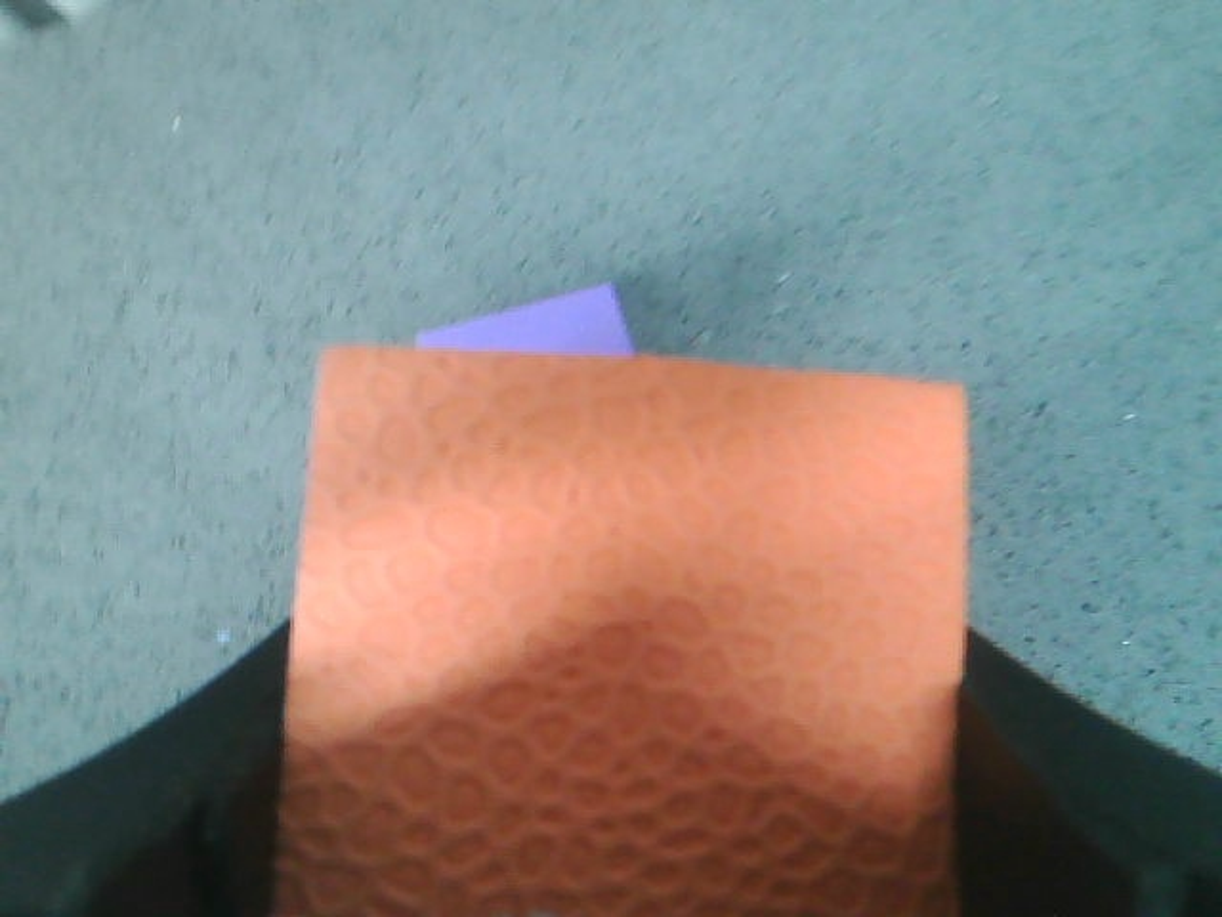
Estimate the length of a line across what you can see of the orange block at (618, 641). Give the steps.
Actual size ≈ 6.1 cm
Endpoints: (293, 630), (961, 653)
Size in pixels = √((961 - 293)² + (653 - 630)²) = 668 px
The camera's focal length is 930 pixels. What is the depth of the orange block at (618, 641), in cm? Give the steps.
Distance from the camera = focal length × actual size / size in pixels = 930 × 6.1 / 668 = 8.5 cm
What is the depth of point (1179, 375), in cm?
31.8
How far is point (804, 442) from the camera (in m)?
0.088
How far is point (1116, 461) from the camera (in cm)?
31.3
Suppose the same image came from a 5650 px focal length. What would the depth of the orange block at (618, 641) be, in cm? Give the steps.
Distance from the camera = focal length × actual size / size in pixels = 5650 × 6.1 / 668 = 51.6 cm
